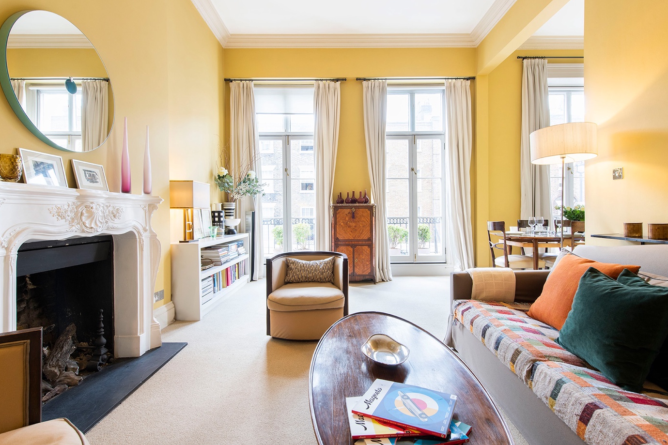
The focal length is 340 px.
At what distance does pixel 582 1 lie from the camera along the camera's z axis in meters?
4.17

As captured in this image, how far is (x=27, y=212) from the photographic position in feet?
5.54

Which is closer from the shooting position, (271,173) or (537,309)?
(537,309)

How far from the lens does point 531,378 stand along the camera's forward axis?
4.70 ft

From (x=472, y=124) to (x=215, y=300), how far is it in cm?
455

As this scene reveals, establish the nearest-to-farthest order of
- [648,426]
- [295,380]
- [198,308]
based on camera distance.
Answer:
[648,426]
[295,380]
[198,308]

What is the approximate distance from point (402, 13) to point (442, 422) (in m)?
5.05

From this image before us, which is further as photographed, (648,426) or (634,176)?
(634,176)

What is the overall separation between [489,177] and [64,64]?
527 cm

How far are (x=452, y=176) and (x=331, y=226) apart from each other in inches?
81.5

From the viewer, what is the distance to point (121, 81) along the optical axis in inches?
103

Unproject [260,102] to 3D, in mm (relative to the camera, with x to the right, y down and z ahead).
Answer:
(-1185, -1933, 5528)

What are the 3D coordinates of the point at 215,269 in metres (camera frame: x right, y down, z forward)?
(-1.34, 0.54, 3.85)

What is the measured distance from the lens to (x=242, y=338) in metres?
2.96

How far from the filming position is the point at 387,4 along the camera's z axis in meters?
4.43

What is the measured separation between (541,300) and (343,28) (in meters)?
4.61

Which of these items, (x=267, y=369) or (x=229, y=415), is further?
(x=267, y=369)

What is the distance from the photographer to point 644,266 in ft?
5.88

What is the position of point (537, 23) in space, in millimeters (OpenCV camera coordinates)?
(2323, -2266, 3911)

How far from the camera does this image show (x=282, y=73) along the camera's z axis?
5.30m

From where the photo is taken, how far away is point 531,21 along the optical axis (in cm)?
386

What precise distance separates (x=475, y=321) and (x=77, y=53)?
298 cm

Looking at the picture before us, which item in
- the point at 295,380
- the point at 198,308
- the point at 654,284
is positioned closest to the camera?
the point at 654,284
